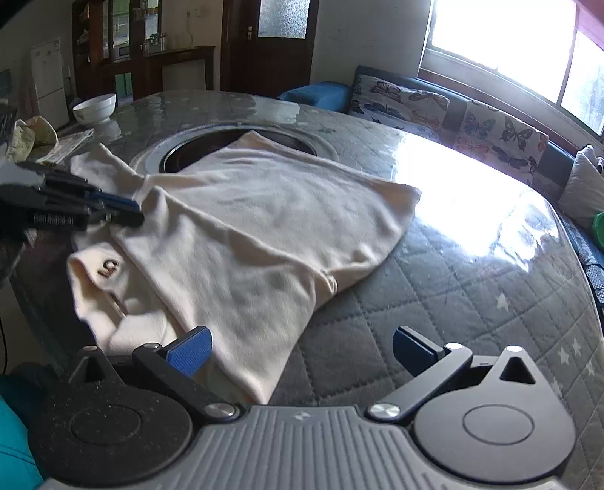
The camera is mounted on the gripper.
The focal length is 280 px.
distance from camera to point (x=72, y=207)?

About 0.150 m.

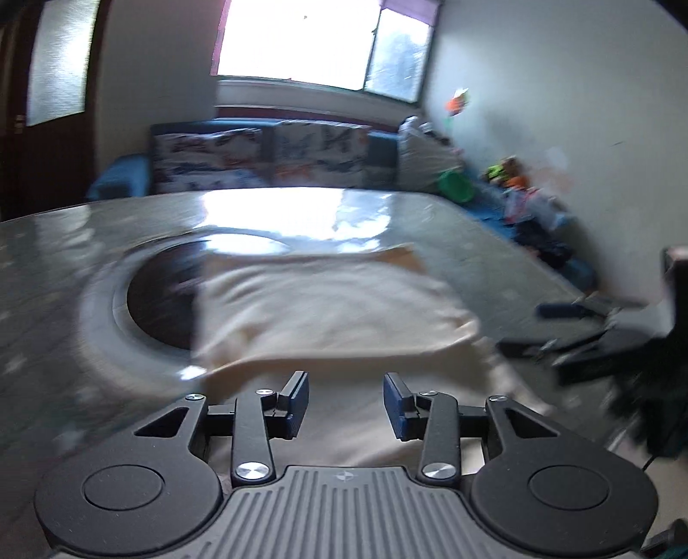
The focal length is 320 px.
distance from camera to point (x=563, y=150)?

About 1.650 m.

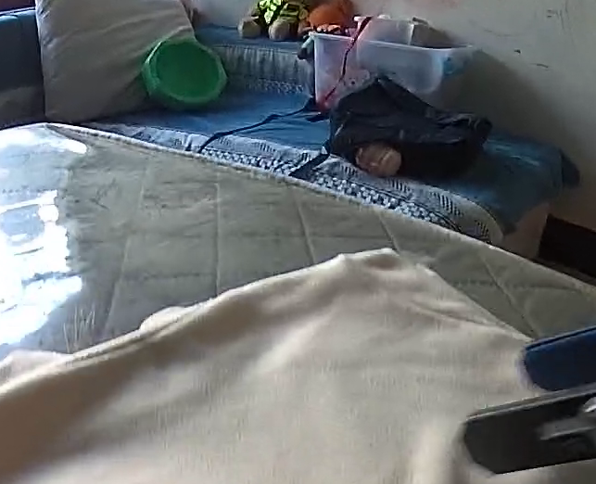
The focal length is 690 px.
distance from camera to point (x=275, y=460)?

About 0.201 m.

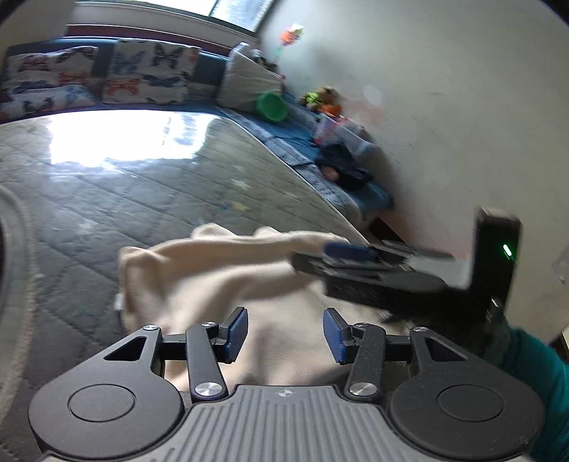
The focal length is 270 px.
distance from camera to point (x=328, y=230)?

About 0.411 m.

